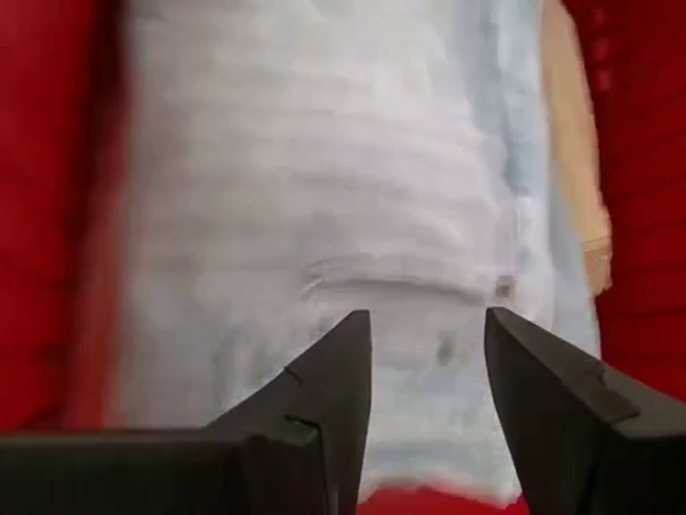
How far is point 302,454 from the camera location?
0.052 m

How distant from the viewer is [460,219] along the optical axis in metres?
0.239

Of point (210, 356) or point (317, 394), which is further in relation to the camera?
point (210, 356)

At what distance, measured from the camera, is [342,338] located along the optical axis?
86 millimetres

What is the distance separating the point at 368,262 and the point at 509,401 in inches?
5.53

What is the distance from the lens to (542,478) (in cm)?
7.3

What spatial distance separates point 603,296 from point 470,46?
240 mm

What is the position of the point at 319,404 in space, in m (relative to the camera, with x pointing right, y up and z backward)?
(-0.003, -0.020, -0.063)

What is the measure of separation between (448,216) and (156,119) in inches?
5.70

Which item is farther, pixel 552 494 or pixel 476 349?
pixel 476 349

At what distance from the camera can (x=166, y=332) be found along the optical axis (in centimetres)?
19.8

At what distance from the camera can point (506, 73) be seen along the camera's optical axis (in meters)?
0.271

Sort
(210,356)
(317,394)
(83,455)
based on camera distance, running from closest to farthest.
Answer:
(83,455)
(317,394)
(210,356)

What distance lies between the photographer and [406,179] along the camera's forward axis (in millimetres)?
232

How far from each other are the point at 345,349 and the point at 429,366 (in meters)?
0.161

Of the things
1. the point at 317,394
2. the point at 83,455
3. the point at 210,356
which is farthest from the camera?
the point at 210,356

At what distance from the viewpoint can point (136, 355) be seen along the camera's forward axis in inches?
7.82

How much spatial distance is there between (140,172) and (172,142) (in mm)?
19

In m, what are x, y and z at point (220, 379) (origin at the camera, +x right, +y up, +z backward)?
(-0.050, -0.051, -0.197)

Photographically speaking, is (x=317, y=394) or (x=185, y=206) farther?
(x=185, y=206)

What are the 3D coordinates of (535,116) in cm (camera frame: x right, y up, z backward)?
(11.7, 8.6, -27.5)

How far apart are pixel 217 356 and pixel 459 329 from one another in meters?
0.119

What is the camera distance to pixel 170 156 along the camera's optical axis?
21.3 cm
